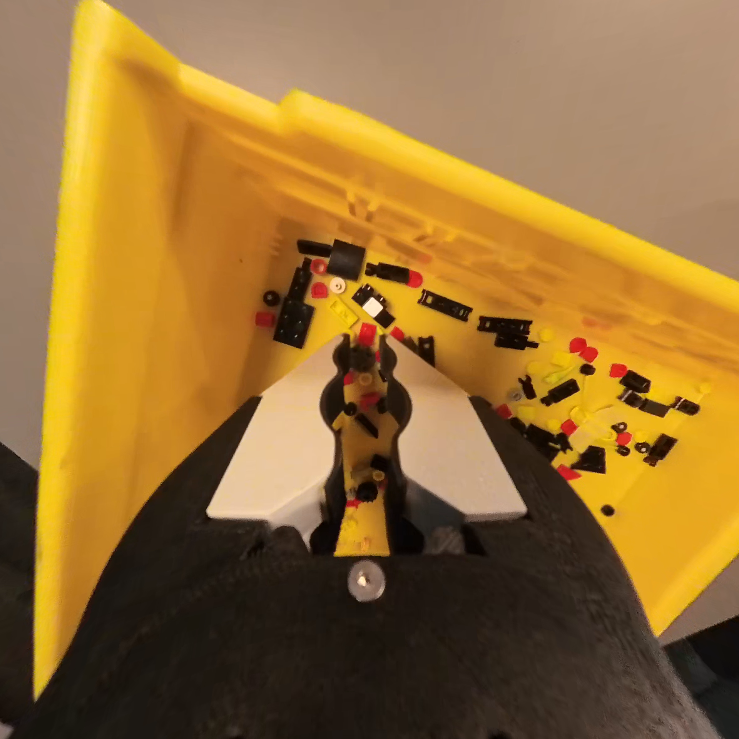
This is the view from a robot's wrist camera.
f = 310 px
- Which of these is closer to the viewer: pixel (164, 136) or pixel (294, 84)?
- pixel (164, 136)
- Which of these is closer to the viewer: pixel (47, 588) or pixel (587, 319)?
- pixel (47, 588)
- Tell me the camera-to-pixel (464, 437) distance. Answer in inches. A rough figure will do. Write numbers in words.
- three inches
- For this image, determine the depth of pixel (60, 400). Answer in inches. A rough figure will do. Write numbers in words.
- three inches
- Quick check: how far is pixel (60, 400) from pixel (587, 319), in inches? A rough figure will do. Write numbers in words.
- seven inches
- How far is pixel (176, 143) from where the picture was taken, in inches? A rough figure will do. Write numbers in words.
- three inches
